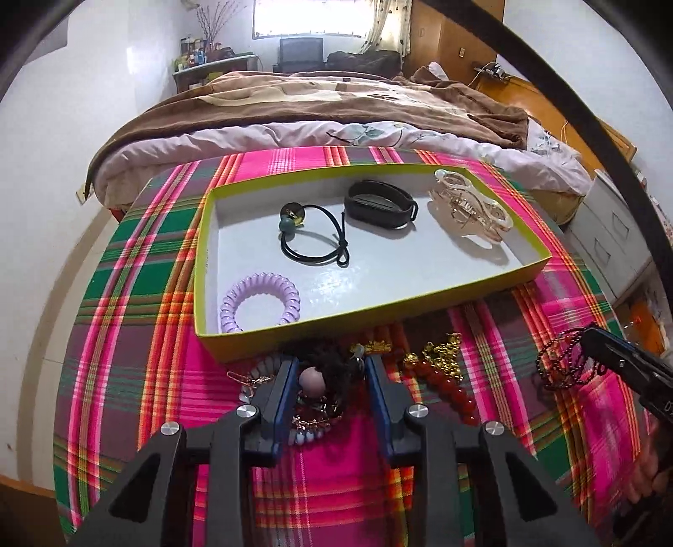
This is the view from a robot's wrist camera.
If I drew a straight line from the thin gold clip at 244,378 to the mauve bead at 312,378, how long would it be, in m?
0.044

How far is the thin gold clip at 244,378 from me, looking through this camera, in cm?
13.4

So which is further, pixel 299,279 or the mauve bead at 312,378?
pixel 299,279

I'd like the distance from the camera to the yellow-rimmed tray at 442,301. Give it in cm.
15.5

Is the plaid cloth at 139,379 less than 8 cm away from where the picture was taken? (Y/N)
N

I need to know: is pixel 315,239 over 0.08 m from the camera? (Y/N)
Y

